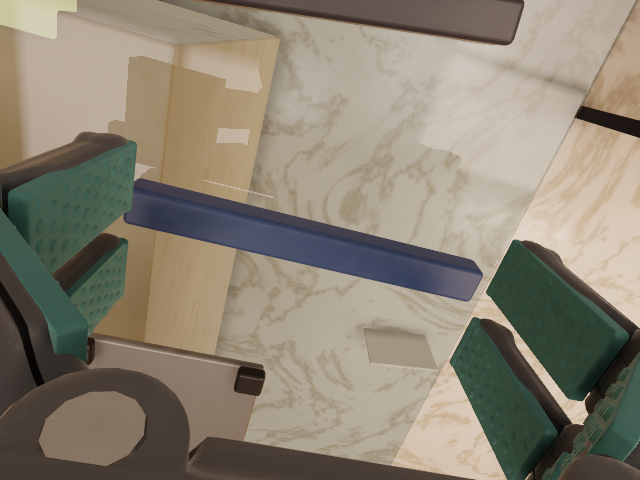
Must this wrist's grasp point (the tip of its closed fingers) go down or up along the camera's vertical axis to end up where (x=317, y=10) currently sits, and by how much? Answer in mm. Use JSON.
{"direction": "up", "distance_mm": 70}

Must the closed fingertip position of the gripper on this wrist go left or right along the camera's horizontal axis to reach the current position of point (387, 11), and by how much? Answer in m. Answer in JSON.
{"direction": "right", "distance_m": 0.020}

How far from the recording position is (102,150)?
9.7cm

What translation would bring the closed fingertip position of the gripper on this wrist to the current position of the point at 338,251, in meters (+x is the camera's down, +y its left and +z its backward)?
(-0.004, -0.008, -0.017)

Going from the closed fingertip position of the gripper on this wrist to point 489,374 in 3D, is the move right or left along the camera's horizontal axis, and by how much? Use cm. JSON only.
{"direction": "right", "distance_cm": 5.2}

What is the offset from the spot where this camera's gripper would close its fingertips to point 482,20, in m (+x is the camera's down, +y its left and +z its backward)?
(-0.068, -0.046, 0.016)

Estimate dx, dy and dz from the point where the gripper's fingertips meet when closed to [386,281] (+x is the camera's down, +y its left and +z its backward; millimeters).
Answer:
(7, -26, -23)

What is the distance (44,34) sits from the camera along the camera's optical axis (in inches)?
6.98

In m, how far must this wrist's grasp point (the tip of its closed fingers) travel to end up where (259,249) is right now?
0.026

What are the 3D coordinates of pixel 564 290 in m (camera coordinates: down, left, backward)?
(0.013, -0.061, -0.102)

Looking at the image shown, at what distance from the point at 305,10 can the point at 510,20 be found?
0.184ft

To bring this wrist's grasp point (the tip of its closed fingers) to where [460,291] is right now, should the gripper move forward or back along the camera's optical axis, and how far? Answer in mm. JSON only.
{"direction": "forward", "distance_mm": 26}

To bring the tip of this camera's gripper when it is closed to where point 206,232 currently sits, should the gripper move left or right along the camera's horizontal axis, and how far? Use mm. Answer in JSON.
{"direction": "left", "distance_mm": 37}

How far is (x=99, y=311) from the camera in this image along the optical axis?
113 millimetres

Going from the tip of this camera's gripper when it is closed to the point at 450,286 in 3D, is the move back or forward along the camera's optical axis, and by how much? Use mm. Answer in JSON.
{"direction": "forward", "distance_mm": 25}

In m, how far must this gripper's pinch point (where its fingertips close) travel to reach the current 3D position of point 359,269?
0.026

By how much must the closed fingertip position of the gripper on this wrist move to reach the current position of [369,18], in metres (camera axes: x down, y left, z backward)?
(-0.069, -0.015, 0.017)

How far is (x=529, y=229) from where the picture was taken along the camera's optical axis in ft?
3.418
